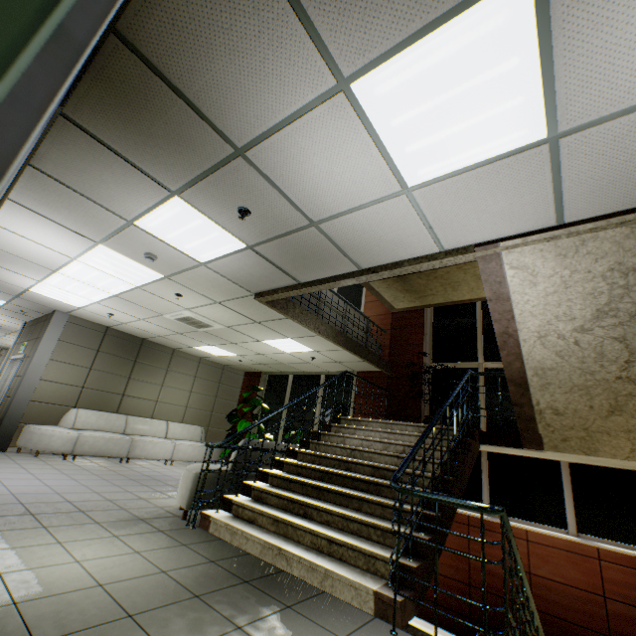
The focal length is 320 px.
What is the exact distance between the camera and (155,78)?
6.93 feet

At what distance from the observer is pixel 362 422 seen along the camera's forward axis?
6.07m

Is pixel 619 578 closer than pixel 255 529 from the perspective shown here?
No

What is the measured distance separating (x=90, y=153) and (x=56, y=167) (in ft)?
1.84

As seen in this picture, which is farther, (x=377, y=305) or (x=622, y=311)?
(x=377, y=305)

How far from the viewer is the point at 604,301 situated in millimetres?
2971

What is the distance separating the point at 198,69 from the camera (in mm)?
2018

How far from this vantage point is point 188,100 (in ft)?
7.36

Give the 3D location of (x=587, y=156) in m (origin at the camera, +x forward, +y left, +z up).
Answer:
(2.17, -1.84, 1.10)

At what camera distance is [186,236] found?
387cm

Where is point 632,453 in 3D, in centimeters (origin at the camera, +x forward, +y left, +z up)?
(377, -373, -161)

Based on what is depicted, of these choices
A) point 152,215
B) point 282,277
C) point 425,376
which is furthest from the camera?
point 425,376

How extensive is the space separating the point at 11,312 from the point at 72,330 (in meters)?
2.49

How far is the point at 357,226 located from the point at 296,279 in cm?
154

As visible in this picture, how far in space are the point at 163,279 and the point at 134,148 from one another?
2.81 metres

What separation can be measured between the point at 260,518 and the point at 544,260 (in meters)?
4.20

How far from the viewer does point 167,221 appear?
11.9ft

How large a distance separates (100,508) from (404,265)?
16.2 feet

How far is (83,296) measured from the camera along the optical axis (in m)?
6.64

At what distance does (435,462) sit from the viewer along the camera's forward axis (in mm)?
4250

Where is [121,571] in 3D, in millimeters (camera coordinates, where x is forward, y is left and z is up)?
(2605, 1608, -2080)

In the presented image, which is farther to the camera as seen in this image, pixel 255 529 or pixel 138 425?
pixel 138 425

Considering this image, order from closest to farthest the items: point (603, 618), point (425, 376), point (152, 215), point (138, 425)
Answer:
1. point (152, 215)
2. point (603, 618)
3. point (425, 376)
4. point (138, 425)
